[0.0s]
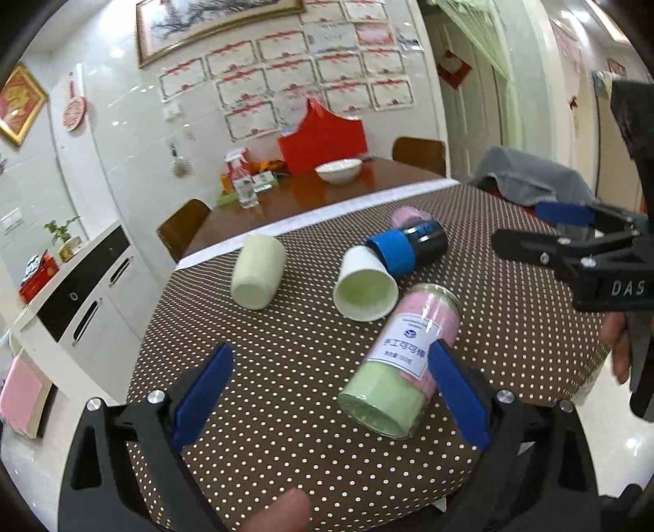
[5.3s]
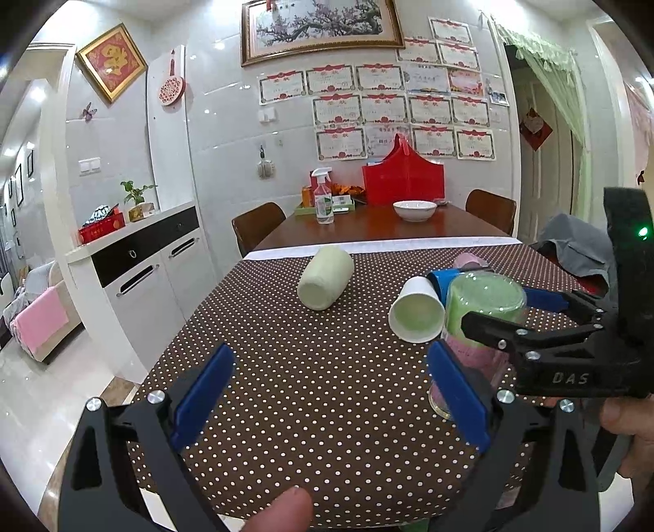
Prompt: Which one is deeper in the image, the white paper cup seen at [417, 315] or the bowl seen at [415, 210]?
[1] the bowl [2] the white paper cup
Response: [1] the bowl

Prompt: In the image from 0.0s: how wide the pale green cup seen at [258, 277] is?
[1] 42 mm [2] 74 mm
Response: [2] 74 mm

